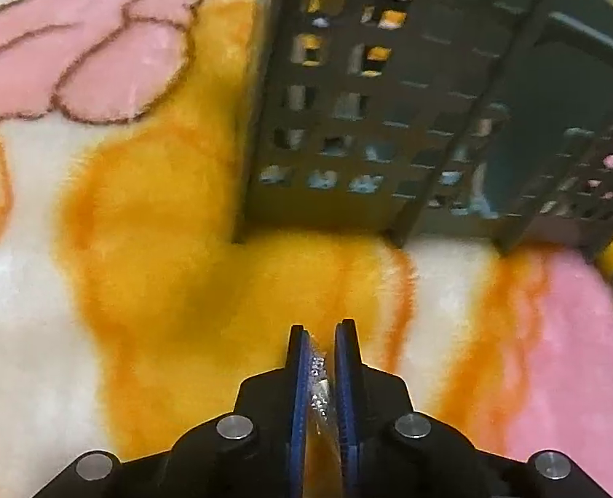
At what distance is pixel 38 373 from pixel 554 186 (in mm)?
178

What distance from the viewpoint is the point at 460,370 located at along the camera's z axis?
5.53 inches

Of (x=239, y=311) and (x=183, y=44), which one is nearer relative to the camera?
(x=239, y=311)

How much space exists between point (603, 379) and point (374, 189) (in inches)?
5.01

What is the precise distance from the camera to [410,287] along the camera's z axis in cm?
15.3

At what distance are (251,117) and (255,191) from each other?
0.030 meters

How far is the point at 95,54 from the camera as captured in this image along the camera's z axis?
0.182m

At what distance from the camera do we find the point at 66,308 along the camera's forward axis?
0.120m

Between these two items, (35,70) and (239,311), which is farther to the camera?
(35,70)

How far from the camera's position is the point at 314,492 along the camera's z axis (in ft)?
0.363

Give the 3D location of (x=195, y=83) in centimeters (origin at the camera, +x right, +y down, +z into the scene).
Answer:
(-4.9, -7.3, 18.5)

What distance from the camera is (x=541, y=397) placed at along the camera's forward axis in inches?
5.59

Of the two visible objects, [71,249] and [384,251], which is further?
[384,251]

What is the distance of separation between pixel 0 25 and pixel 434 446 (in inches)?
10.70

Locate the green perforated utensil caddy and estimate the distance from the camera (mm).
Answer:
(410, 91), 108 mm

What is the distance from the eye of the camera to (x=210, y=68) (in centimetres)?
19.3

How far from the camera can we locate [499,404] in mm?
137

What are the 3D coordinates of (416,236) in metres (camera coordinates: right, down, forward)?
(0.041, -0.005, 0.164)
